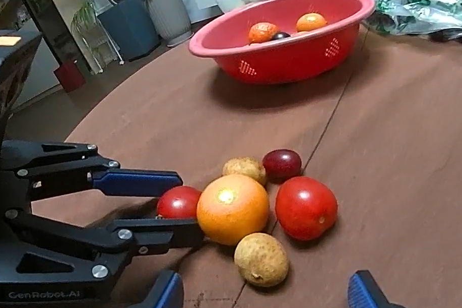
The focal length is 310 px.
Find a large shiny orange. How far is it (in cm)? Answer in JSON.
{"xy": [233, 206], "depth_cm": 15.3}
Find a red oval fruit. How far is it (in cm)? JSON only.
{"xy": [283, 163], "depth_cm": 18.5}
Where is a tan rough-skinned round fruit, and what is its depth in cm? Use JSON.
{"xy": [261, 259], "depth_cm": 14.0}
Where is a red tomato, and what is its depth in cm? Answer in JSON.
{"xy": [306, 206], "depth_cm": 14.7}
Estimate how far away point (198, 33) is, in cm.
31.0
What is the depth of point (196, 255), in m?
0.177
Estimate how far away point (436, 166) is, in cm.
16.8
